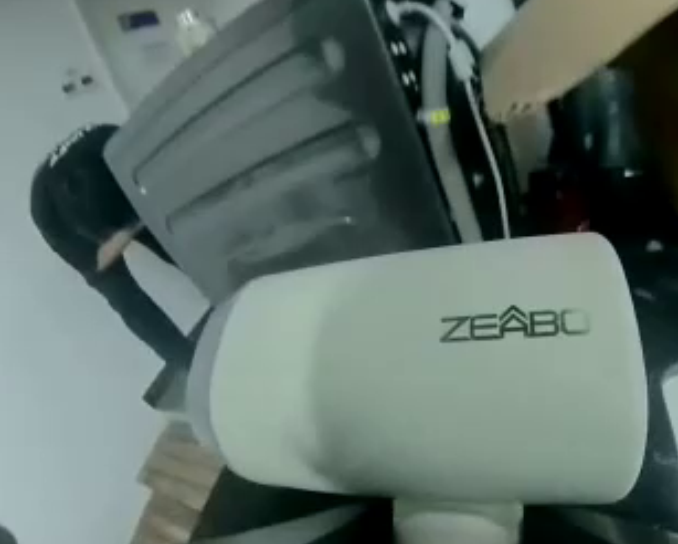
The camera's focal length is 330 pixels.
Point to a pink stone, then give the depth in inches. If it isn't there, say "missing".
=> missing
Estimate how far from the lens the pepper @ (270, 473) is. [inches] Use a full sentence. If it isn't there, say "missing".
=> missing
